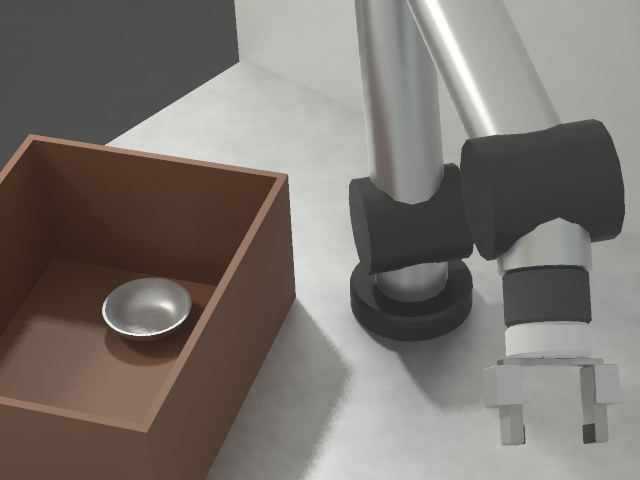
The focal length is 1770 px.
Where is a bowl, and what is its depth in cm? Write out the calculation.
Position in the image: (147, 308)
Opposite edges: (102, 309), (189, 309)
Span in pixels = 189 - 102 = 87 px
True span: about 9.5 cm
Depth = focal length * true span / span in pixels = 1770 * 9.5 / 87 = 193.3 cm
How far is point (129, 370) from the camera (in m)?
1.89
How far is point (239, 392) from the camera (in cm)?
182.4
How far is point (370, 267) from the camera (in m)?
1.85
